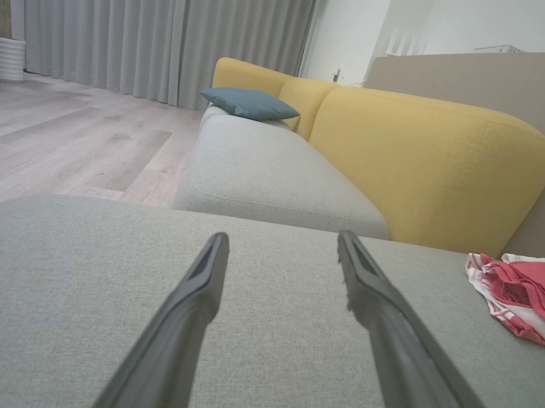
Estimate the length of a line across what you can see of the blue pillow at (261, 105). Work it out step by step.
Actual span ~ 64.2 cm
Edge pixels: (202, 94), (298, 113)
Span in pixels = sqrt((298 - 202)**2 + (113 - 94)**2) = 98 px
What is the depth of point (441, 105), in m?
0.790
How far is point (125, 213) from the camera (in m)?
0.400
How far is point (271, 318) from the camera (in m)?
0.277
